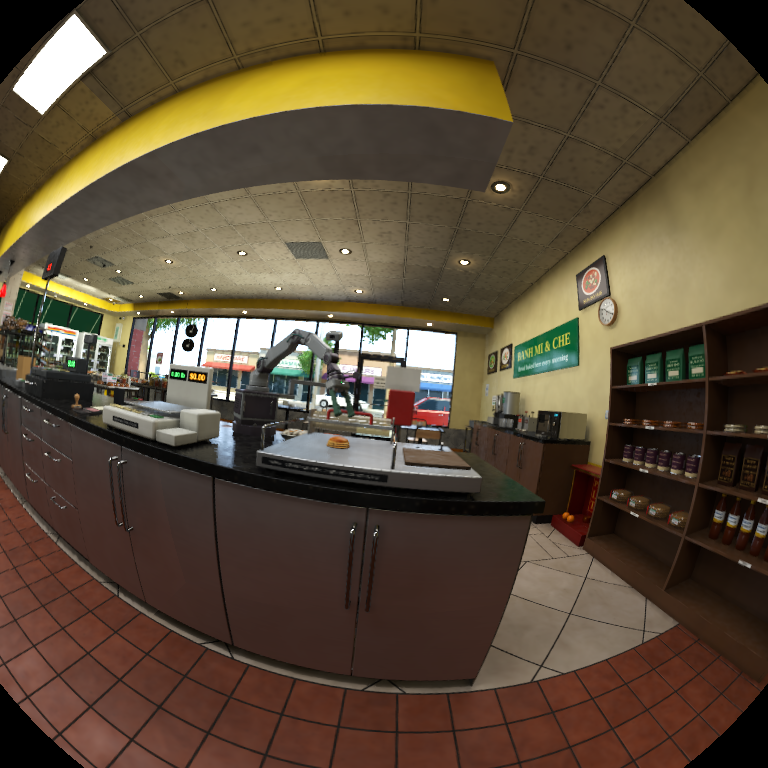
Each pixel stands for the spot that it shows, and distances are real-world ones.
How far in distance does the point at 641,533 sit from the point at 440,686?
199.4cm

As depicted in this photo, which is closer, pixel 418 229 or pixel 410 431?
pixel 418 229

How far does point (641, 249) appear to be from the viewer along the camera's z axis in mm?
1746

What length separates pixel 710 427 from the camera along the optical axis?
0.904 m

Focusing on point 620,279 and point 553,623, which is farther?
point 620,279

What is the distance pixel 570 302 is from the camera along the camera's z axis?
10.329 feet

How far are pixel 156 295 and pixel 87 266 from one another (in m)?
2.511

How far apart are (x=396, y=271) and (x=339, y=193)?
6.942 ft

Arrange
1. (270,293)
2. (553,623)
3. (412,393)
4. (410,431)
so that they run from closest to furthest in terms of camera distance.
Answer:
(553,623) → (412,393) → (270,293) → (410,431)

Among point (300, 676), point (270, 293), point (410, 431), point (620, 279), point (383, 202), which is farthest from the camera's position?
point (410, 431)

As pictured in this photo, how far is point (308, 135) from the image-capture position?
1134 mm

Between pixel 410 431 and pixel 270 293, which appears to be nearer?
pixel 270 293

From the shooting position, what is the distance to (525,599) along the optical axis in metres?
1.303

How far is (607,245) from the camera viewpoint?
2.265 meters

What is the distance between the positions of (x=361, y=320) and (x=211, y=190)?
5.682 metres

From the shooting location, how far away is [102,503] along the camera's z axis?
76.3 centimetres

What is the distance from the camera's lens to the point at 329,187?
2.598m

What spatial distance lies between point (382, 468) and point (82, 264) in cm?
788.0

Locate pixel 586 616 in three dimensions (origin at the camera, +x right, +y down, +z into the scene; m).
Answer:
(1.156, 1.327, 1.009)

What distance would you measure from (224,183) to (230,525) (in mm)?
2055

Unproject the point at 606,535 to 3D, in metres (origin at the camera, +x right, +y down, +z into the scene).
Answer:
(1.956, 1.332, 1.813)

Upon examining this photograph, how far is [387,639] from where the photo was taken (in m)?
0.700

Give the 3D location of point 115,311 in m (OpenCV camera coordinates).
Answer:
(-9.249, -2.497, 6.886)
